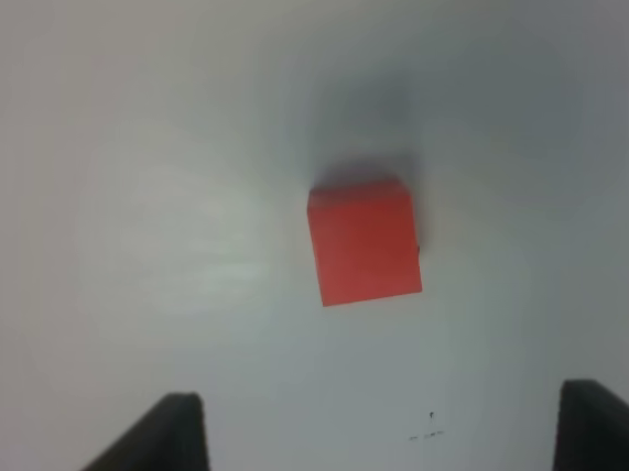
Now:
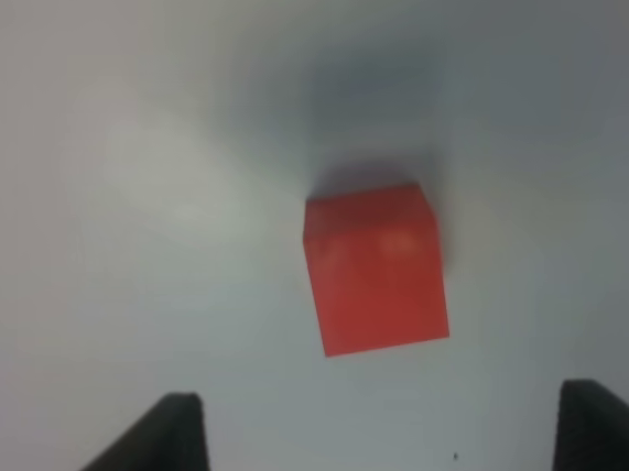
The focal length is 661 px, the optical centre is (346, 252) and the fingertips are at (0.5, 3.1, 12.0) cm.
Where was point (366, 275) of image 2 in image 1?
[356, 240]
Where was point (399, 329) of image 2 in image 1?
[382, 284]
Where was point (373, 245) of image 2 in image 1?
[362, 216]
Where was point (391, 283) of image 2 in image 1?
[376, 246]
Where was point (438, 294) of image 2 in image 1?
[413, 257]
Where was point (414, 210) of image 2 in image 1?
[395, 193]
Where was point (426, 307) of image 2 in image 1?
[404, 267]
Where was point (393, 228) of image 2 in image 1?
[378, 205]
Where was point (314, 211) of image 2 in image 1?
[316, 198]
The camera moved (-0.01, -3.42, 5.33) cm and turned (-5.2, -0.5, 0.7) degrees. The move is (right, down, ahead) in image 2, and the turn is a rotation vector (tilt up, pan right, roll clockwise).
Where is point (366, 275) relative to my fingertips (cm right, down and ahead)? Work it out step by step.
Same point in image 1: (356, 240)
Lens distortion: small
Corrected for the turn = (356, 240) rotated by (5.2, 0.5, -0.7) degrees = (361, 180)
Shift in y = 180 - 275 = -95 px
Pixels from centre = 180 - 252 = -72 px
Depth = (focal length * move down - pixels from centre * move ahead) / shift = (661 * (-3.42) - (-72) * 5.33) / (-95) = (-2260.62 - (-383.76)) / (-95) = -1876.86 / (-95) = 19.8 cm
Right of the camera = (x - centre x) * depth / focal length = (366 - 346) * 19.8 / 661 = 0.6 cm
Down from the camera = (y - centre y) * depth / focal length = (275 - 252) * 19.8 / 661 = 0.7 cm
From the fingertips = (right, down, depth) - fingertips = (0.6, 0.7, 19.8) - (0.5, 3.1, 12.0) = (0.1, -2.4, 7.8) cm
Would closing now pinch that exact spot? no
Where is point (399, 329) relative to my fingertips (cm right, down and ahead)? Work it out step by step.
Same point in image 1: (382, 284)
Lens distortion: small
Corrected for the turn = (382, 284) rotated by (5.2, 0.5, -0.7) degrees = (388, 223)
Shift in y = 223 - 329 = -106 px
Pixels from centre = 223 - 252 = -29 px
Depth = (focal length * move down - pixels from centre * move ahead) / shift = (661 * (-3.42) - (-29) * 5.33) / (-106) = (-2260.62 - (-154.57)) / (-106) = -2106.05 / (-106) = 19.9 cm
Right of the camera = (x - centre x) * depth / focal length = (399 - 346) * 19.9 / 661 = 1.6 cm
Down from the camera = (y - centre y) * depth / focal length = (329 - 252) * 19.9 / 661 = 2.3 cm
From the fingertips = (right, down, depth) - fingertips = (1.6, 2.3, 19.9) - (0.5, 3.1, 12.0) = (1.1, -0.8, 7.9) cm
Would closing now pinch that exact spot? no
